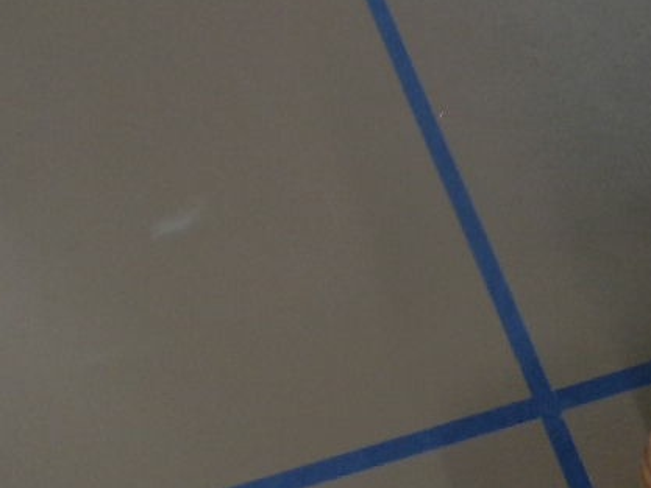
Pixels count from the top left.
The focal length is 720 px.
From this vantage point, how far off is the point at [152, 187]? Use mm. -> 381mm
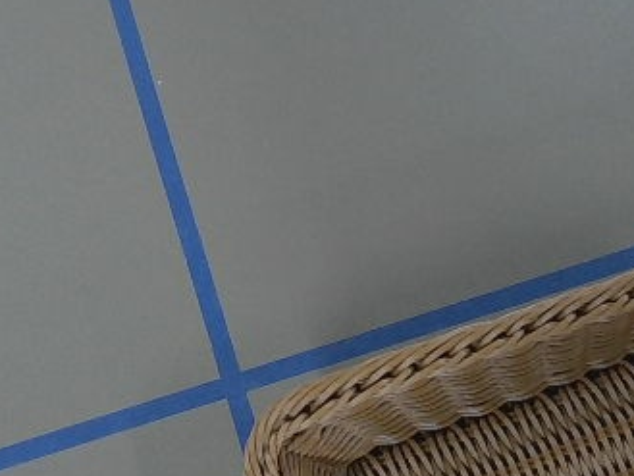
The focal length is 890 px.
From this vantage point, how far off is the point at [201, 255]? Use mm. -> 446mm
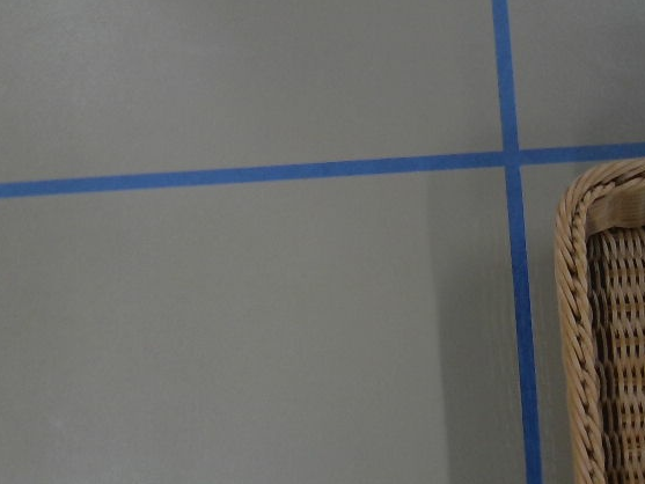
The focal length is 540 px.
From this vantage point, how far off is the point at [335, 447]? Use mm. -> 345mm
